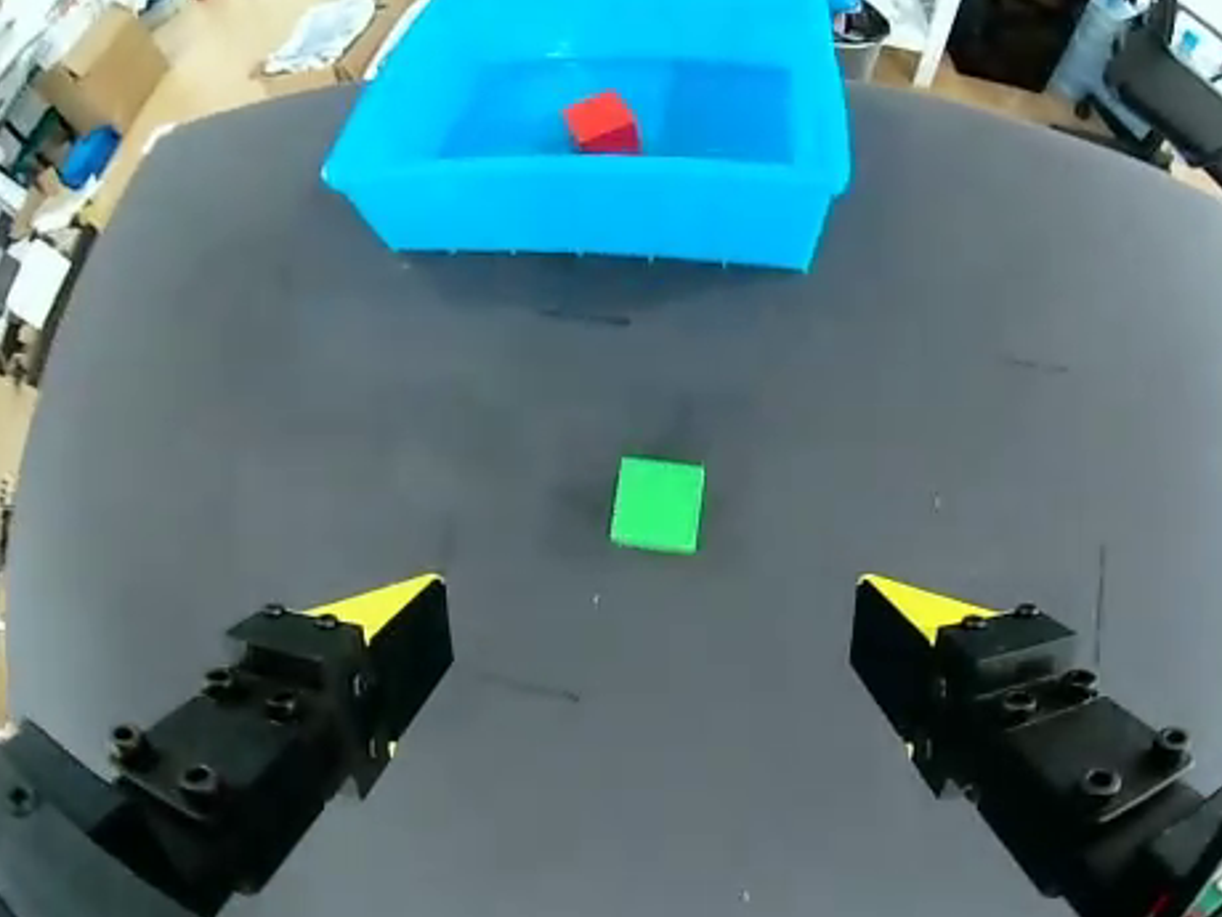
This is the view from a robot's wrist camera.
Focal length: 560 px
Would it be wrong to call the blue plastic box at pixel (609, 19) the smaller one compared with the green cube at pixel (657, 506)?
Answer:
yes
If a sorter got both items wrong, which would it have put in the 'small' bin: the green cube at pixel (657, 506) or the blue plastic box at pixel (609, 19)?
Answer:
the blue plastic box
